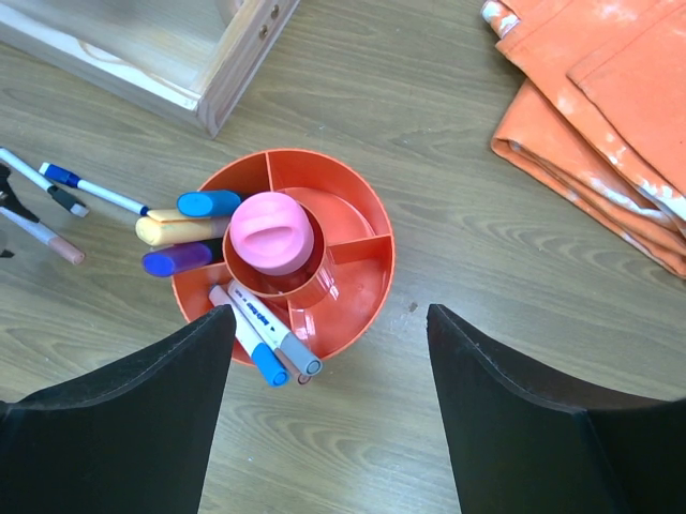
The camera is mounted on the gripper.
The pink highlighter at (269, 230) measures forty-six millimetres across.
